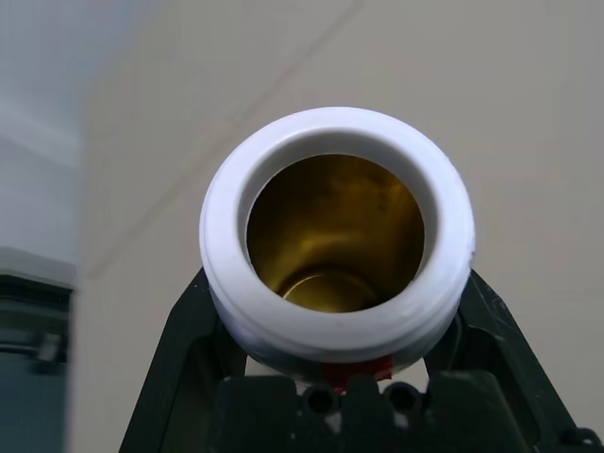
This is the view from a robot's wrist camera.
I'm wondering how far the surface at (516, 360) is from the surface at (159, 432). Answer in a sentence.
The vector from the surface at (159, 432) to the surface at (516, 360) has a length of 0.067 m.

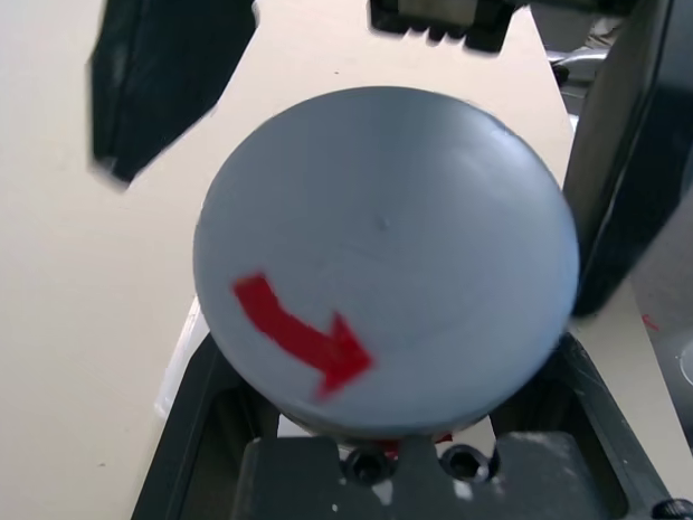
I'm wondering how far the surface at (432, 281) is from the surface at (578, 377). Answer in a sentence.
The vector from the surface at (578, 377) to the surface at (432, 281) has a length of 0.039 m.

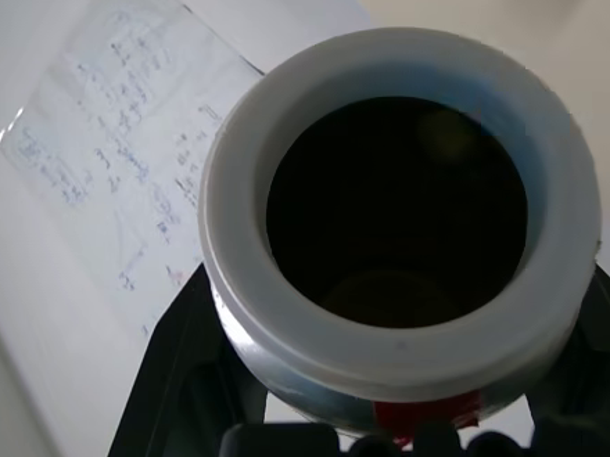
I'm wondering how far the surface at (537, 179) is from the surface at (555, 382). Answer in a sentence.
The vector from the surface at (555, 382) to the surface at (537, 179) has a length of 0.034 m.

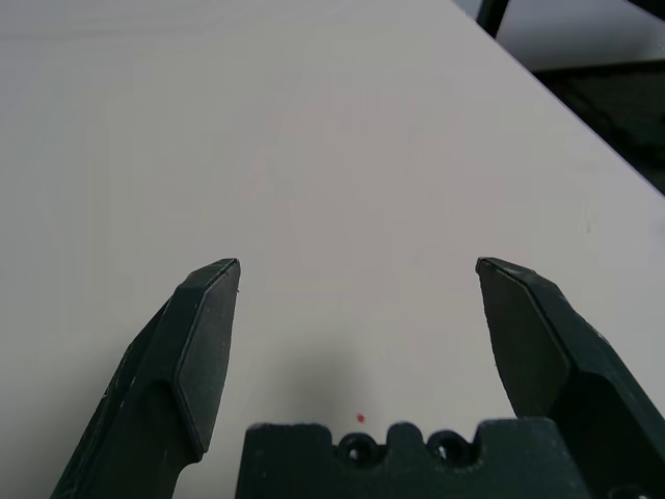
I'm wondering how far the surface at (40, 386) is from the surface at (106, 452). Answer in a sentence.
The vector from the surface at (106, 452) to the surface at (40, 386) has a length of 0.147 m.

